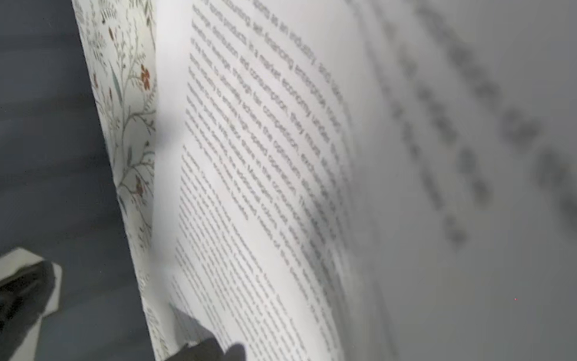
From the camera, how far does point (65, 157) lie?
382 mm

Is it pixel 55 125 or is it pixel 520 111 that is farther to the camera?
pixel 55 125

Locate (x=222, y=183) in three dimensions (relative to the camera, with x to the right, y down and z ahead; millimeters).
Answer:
(-26, 0, 162)

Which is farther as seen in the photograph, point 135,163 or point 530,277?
point 135,163

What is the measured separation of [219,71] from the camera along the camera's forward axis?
14.1 cm

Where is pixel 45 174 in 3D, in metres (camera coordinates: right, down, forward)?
(-0.221, -0.007, 0.374)

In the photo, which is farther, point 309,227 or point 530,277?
point 309,227

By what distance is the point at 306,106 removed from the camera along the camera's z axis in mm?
105

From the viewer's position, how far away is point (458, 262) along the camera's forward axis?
3.00 inches

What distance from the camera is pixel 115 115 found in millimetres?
289

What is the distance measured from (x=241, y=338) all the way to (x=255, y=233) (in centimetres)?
6.0

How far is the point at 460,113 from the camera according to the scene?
6.9 cm

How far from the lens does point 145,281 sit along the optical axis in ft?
1.102

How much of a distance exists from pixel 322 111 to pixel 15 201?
363 mm

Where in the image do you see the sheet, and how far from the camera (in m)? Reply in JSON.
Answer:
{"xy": [248, 164], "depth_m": 0.140}

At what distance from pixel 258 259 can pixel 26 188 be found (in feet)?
1.019

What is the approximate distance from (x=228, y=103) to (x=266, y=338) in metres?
0.087

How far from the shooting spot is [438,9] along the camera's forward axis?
67 mm
